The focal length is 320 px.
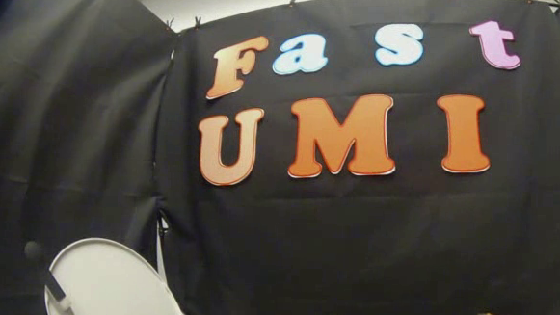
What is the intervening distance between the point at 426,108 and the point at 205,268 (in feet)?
3.827

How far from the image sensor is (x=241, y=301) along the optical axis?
1135 mm

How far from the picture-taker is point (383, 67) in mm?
1105

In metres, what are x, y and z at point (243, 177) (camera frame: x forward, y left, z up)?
(1.224, 0.144, -0.084)

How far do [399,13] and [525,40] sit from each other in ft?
1.811

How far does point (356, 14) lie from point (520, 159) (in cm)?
98.9

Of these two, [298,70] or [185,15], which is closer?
[298,70]

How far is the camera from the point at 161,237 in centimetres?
143.1

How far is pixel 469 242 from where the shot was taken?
0.793 meters

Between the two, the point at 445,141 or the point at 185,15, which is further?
the point at 185,15

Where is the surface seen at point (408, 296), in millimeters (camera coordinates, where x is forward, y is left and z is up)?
(833, -371, -498)

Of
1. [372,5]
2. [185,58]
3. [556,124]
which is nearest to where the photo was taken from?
[556,124]

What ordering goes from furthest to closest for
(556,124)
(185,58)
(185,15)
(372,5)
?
(185,15), (185,58), (372,5), (556,124)

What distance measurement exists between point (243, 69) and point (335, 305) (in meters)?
1.168

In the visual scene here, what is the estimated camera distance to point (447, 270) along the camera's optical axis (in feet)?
2.625

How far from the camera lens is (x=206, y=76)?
4.891 ft

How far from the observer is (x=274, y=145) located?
1190mm

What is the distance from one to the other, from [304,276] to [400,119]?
0.700 m

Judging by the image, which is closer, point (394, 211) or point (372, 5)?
point (394, 211)

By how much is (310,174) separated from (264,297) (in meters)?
0.549

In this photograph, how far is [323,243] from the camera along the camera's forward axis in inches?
39.70

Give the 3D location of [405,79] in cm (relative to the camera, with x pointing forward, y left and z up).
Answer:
(104.8, -42.6, 33.4)

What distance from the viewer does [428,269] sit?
32.57 inches
